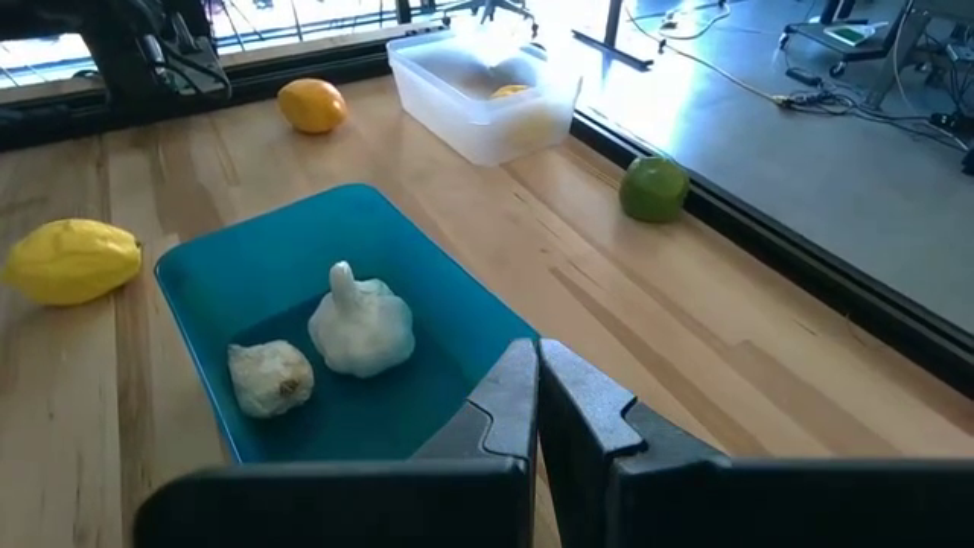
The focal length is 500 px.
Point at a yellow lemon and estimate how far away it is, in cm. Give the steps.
Pixel: (76, 258)
Opposite edges: (71, 219), (71, 303)
Size in pixels = 303 - 219 = 84 px
True size ~ 5.3 cm
Distance = focal length * true size / size in pixels = 500 * 5.3 / 84 = 31.5 cm
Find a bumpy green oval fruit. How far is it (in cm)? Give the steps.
Pixel: (655, 189)
Opposite edges: (622, 179), (683, 199)
Size in pixels = sqrt((683 - 622)**2 + (199 - 179)**2) = 64 px
True size ~ 4.8 cm
Distance = focal length * true size / size in pixels = 500 * 4.8 / 64 = 37.5 cm
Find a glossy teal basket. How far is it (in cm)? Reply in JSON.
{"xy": [241, 279], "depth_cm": 28.7}
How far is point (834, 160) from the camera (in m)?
2.181
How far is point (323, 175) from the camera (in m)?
0.441
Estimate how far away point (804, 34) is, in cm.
316.1
